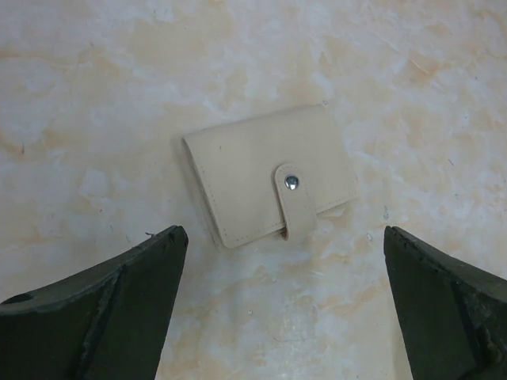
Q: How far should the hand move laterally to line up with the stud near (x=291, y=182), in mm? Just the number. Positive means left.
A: -5
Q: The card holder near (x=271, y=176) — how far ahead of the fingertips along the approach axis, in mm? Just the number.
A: 64
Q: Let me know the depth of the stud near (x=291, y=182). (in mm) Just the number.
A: 217
